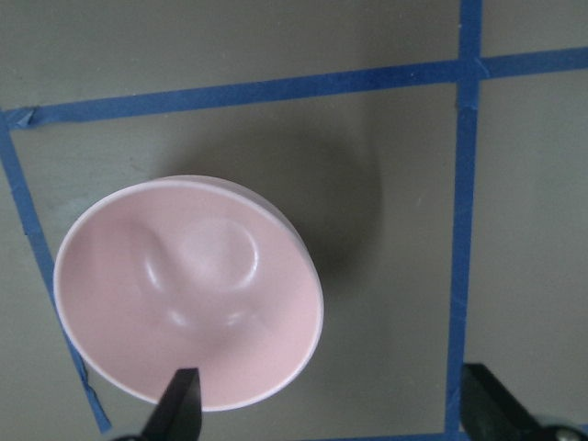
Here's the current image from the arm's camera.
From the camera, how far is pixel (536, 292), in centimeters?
Looks like 23.9 centimeters.
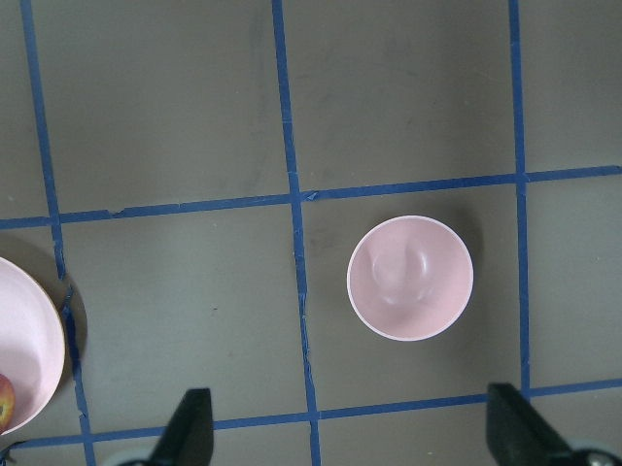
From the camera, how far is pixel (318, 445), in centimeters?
Looks like 48.8 centimeters.
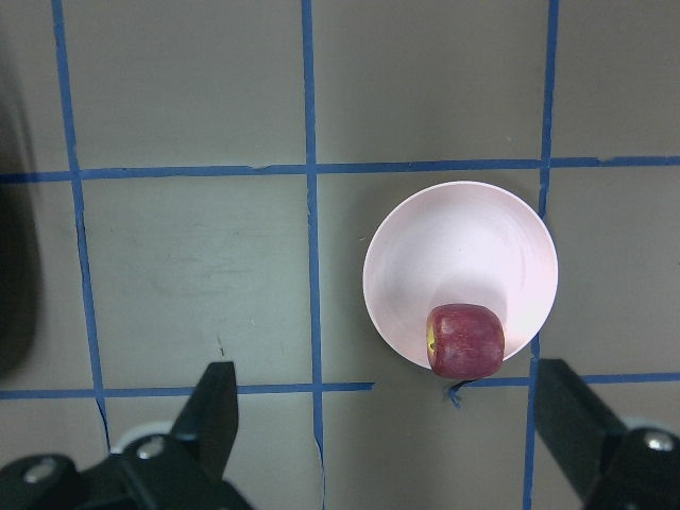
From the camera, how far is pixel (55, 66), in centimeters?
Looks like 47.8 centimeters.
